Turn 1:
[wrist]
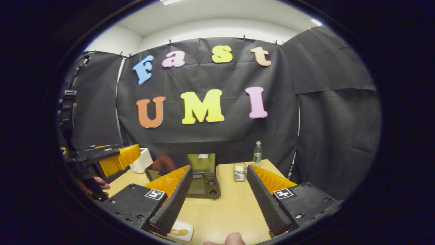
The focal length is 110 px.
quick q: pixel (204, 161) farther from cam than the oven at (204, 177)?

Yep.

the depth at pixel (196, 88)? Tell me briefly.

That's 843 mm.

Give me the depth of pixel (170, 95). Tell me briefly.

828 mm or so.

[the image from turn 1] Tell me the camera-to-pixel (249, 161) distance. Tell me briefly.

It's roughly 760 mm from the lens.

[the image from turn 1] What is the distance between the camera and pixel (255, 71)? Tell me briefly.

838 mm or so.

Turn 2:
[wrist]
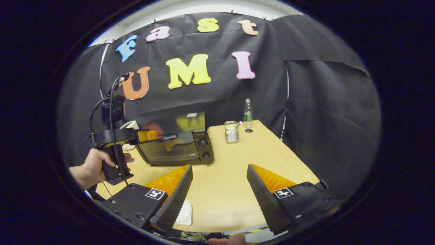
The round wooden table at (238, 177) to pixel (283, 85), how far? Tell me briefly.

Around 973 mm.

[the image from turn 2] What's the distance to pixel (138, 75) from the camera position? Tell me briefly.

Looks like 637 mm.

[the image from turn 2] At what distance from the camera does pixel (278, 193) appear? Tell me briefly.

64 mm from the camera.

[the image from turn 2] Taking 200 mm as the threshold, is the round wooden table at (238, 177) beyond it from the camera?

Yep.

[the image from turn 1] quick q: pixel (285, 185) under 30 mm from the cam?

Nope.

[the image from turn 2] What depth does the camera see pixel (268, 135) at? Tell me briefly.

About 617 mm.

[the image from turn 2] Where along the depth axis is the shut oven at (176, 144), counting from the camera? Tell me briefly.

Looks like 409 mm.

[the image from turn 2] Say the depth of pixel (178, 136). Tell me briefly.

It's 392 mm away.

